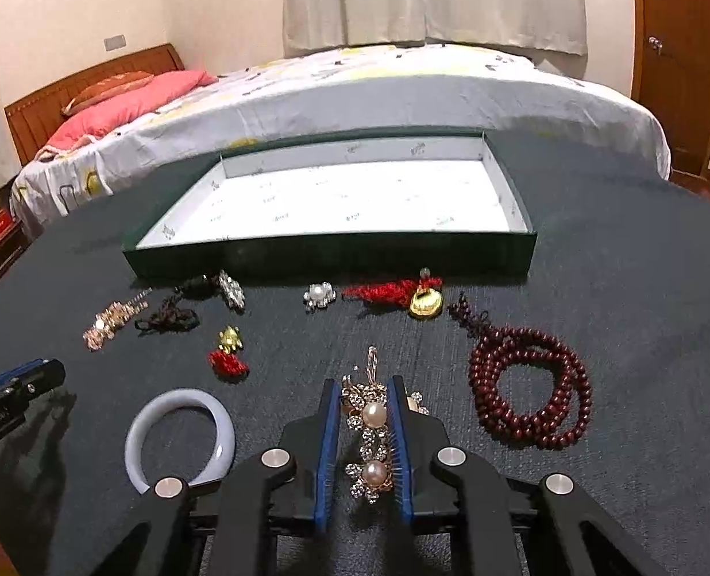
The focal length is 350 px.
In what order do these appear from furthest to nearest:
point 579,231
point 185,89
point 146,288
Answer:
1. point 185,89
2. point 146,288
3. point 579,231

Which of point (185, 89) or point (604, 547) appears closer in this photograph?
point (604, 547)

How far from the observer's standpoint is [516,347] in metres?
0.176

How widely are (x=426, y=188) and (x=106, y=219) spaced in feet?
1.501

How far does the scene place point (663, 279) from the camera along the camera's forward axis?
0.195 meters

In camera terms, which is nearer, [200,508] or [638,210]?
[200,508]

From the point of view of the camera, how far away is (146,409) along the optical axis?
0.168 m

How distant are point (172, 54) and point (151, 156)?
179.7 centimetres

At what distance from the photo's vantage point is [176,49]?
5.771 ft

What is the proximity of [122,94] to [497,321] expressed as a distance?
1.657m

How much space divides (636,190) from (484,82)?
1.069 feet

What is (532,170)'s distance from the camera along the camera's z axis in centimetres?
35.0

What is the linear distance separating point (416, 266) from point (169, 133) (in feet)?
2.420

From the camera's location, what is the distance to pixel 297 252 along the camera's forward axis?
0.776 feet

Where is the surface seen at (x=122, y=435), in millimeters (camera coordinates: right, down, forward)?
(-142, 87, 165)

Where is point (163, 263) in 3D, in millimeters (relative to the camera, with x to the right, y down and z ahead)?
(-161, -22, 265)

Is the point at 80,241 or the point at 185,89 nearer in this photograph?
the point at 80,241

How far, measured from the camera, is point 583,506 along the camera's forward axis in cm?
5.3

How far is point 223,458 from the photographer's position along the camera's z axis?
0.477ft

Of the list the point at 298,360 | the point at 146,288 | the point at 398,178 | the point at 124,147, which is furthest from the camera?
the point at 124,147

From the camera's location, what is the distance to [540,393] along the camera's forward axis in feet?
0.509

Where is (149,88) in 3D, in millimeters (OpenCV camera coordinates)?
(-931, -915, 1206)

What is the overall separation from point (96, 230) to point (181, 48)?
2.194 meters
